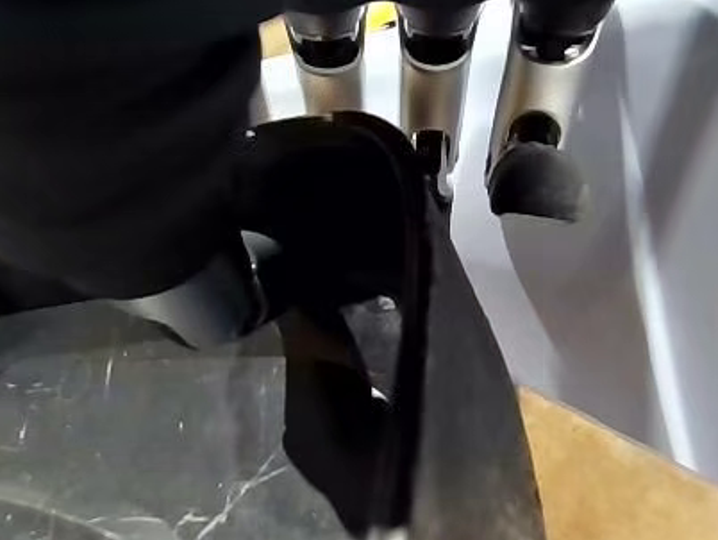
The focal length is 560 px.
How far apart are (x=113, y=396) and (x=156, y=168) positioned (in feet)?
0.330

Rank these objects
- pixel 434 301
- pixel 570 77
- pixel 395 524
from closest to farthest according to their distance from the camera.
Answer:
pixel 395 524 < pixel 434 301 < pixel 570 77

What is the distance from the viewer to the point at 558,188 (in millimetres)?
115

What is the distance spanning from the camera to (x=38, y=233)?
69mm

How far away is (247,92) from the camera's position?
0.066m

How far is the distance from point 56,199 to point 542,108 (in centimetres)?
9.6

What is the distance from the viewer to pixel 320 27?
0.376ft

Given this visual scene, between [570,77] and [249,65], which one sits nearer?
[249,65]

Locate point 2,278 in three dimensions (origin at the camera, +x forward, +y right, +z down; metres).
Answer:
(0.164, -0.098, 0.002)

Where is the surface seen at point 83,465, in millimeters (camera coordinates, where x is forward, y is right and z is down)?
(142, -66, 47)

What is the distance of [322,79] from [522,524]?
10.2 centimetres

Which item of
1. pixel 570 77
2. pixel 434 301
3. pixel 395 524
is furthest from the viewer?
pixel 570 77

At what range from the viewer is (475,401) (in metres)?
0.065

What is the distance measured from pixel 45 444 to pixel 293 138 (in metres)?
0.106

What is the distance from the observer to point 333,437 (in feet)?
0.390

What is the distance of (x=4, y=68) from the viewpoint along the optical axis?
50mm

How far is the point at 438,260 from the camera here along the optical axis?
0.075 meters

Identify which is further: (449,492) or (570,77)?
(570,77)

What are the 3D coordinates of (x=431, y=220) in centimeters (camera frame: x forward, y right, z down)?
(8.2, 1.1, -0.7)

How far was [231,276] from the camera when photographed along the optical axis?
3.71 inches

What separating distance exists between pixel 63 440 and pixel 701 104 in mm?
205

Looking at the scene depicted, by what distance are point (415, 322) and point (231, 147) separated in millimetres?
31

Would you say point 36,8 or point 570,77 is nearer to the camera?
point 36,8
